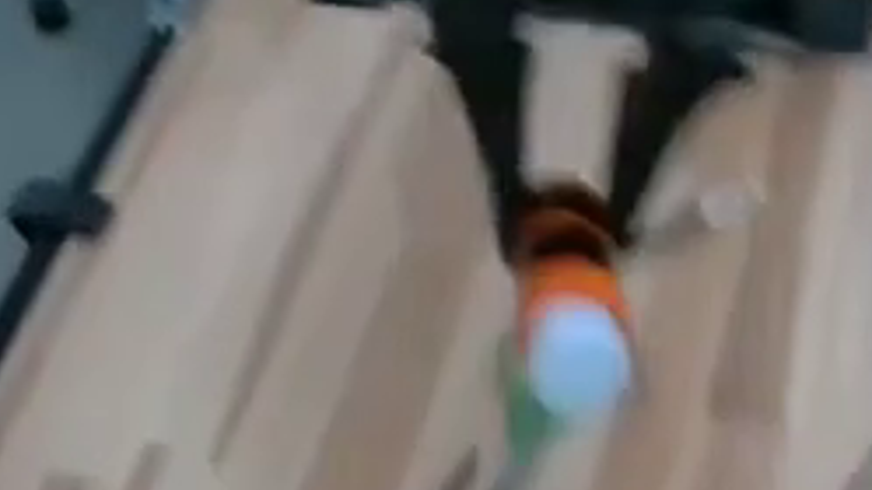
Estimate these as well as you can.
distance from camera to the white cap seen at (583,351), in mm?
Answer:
321mm
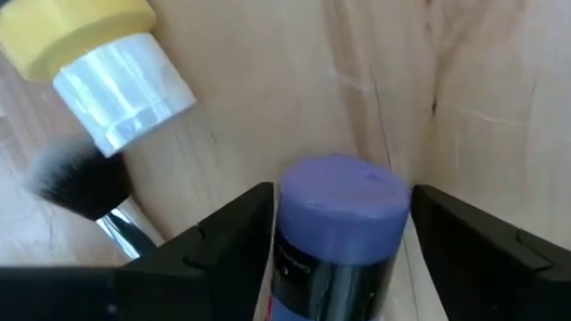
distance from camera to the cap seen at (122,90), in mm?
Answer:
80mm
